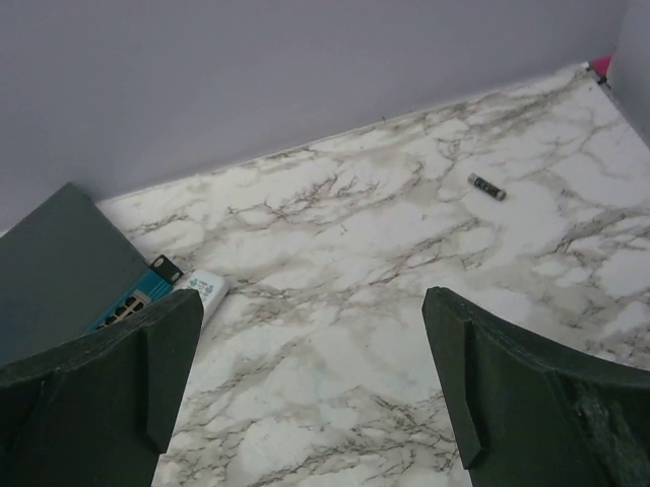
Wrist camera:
[request] Say the depth of point (82, 69). Report lengths in centimeters. Leave out the unit.
[reply] 45.8
[request] Checking: how far is point (397, 467) from my camera right now in centimeters? Leave out the unit.
[reply] 29.6
[request] Ranking point (633, 230) and point (550, 124) by distance from the camera, which comes out farther?
[reply] point (550, 124)
[request] What distance is there between point (133, 78) and point (633, 230) in centimeters? Leave out the unit.
[reply] 54.6
[request] Give the depth of point (229, 78) relative to the camera. Report lengths in centimeters. Leave out the unit.
[reply] 47.8
[request] Under 20cm from the camera, point (180, 395)? Yes or no?
[reply] Yes
[request] What distance is point (133, 78) from the camera at in centimeters? Leave out the unit.
[reply] 47.0
